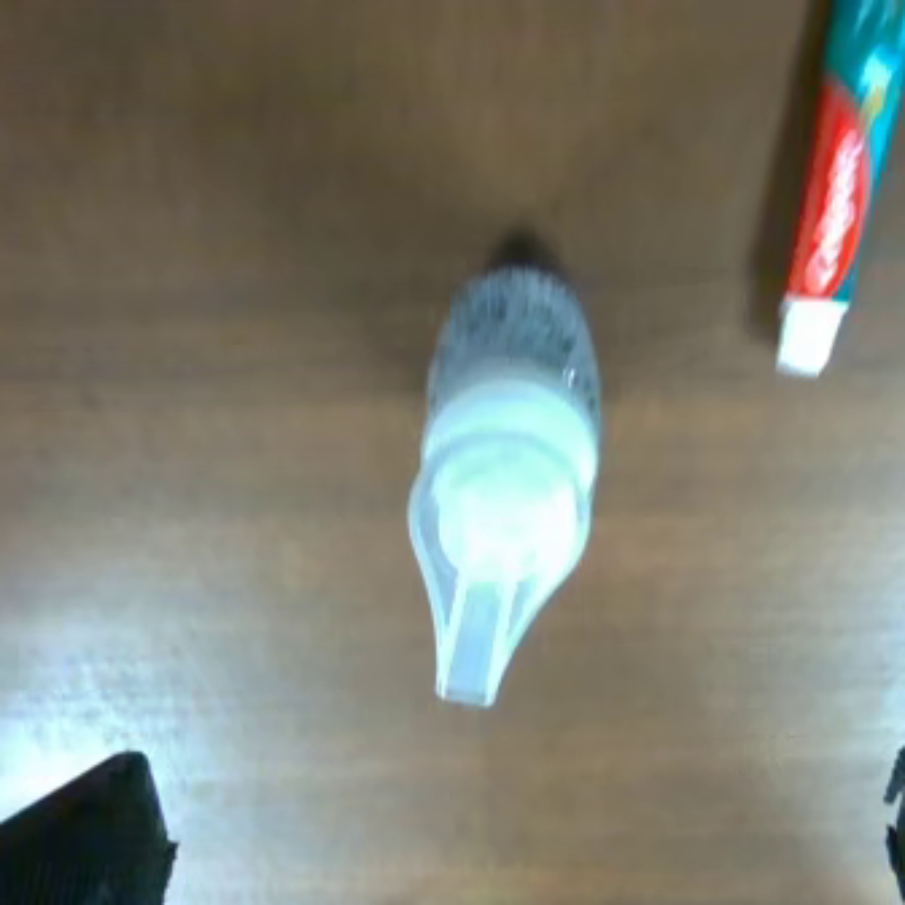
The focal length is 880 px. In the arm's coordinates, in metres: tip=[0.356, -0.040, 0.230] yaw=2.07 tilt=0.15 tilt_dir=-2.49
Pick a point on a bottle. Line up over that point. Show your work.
Bottle: at (502, 494)
Where the gripper would land: (544, 525)
Gap right in the picture: about -0.008 m
Gap up in the picture: about 0.006 m
Picture right, in the arm's axes = (cos(yaw), sin(yaw)) = (cos(2.07), sin(2.07)) = (-0.479, 0.878)
Picture up, in the arm's axes = (-sin(yaw), cos(yaw)) = (-0.878, -0.479)
Move = gap right * picture right + gap up * picture up = -0.008 * (-0.479, 0.878) + 0.006 * (-0.878, -0.479) = (-0.001, -0.010) m
New position = tip + move = (0.356, -0.040) + (-0.001, -0.010) = (0.355, -0.050) m
Length of the move = sqrt((-0.001)^2 + (-0.010)^2) = 0.010 m
Lined up already (within 0.02 m)? 0.010 < 0.02, so yes
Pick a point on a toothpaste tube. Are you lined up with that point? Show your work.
Toothpaste tube: at (820, 297)
Where the gripper would land: (544, 525)
Gap right in the picture: about 0.090 m
Gap up in the picture: about 0.034 m
Picture right, in the arm's axes = (cos(yaw), sin(yaw)) = (cos(2.07), sin(2.07)) = (-0.479, 0.878)
Picture up, in the arm's axes = (-sin(yaw), cos(yaw)) = (-0.878, -0.479)
Move = gap right * picture right + gap up * picture up = 0.090 * (-0.479, 0.878) + 0.034 * (-0.878, -0.479) = (-0.073, 0.063) m
New position = tip + move = (0.356, -0.040) + (-0.073, 0.063) = (0.283, 0.023) m
Length of the move = sqrt((-0.073)^2 + 0.063^2) = 0.096 m
Lined up (within 0.02 m)? 0.096 >= 0.02, so no
